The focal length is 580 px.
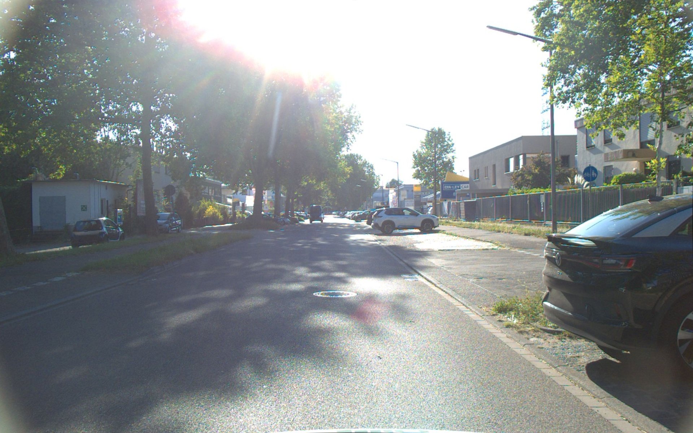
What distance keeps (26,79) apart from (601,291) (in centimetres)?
2396

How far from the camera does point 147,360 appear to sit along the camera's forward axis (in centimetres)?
627

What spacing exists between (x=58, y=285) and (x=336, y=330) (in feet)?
28.0

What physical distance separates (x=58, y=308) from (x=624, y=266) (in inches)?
385

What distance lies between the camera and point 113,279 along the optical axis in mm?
14821

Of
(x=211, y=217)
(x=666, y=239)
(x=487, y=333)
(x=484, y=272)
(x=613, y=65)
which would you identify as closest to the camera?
(x=666, y=239)

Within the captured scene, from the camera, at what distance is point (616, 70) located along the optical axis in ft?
29.1

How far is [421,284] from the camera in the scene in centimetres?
1303

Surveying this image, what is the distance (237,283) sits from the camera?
13.3 metres

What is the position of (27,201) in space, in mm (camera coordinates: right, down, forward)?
(-22500, -785, 40445)

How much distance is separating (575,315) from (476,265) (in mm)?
10848

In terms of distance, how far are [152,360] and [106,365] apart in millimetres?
462

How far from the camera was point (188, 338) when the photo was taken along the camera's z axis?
7.38 meters

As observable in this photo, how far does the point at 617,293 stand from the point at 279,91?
4883cm

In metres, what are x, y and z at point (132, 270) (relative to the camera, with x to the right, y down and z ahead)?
(-6.09, 1.52, 16.14)

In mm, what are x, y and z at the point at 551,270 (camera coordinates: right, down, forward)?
(2169, 600, 6331)

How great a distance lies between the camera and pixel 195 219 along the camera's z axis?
62.8 meters

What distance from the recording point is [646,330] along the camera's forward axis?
203 inches

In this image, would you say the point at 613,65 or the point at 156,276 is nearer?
the point at 613,65

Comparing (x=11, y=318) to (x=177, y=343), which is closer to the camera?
(x=177, y=343)

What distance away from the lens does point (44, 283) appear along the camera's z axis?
13.5m

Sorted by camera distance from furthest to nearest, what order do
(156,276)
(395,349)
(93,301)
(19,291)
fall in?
1. (156,276)
2. (19,291)
3. (93,301)
4. (395,349)

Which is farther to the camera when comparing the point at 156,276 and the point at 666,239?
the point at 156,276
